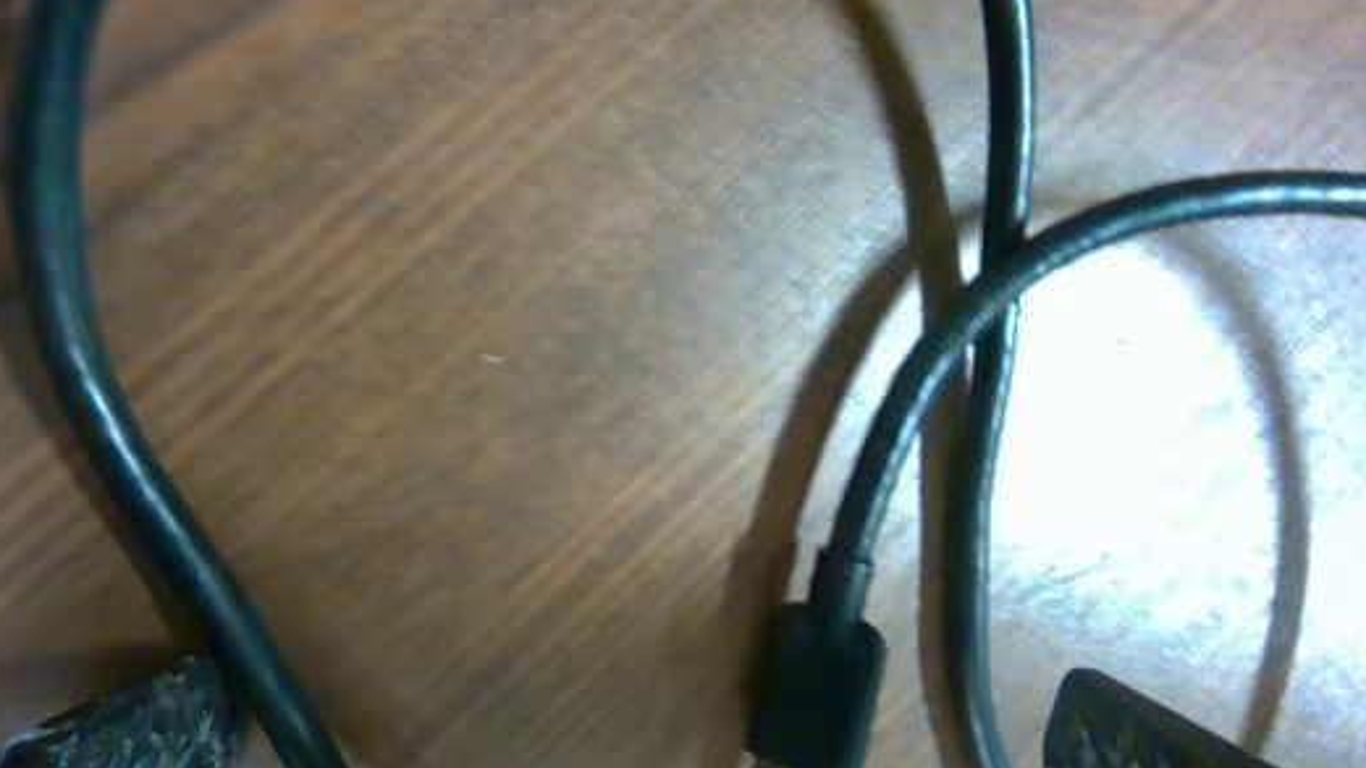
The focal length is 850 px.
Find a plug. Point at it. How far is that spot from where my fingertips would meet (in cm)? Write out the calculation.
Where the fingertips would meet: pixel (648, 709), depth ≈ 9.5 cm
Plug: pixel (821, 659), depth ≈ 11.0 cm
Ahead = object depth − fingertip depth = 11.0 − 9.5 = 1.5 cm
Right of the fingertips ≈ 2.2 cm
Down from the fingertips ≈ -0.1 cm
Straight-line distance = √(ahead² + right² + down²) = √(1.5² + 2.2² + (-0.1)²) = 2.7 cm
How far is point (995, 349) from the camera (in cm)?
12.0
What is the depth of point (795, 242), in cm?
11.4
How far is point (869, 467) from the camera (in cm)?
11.2
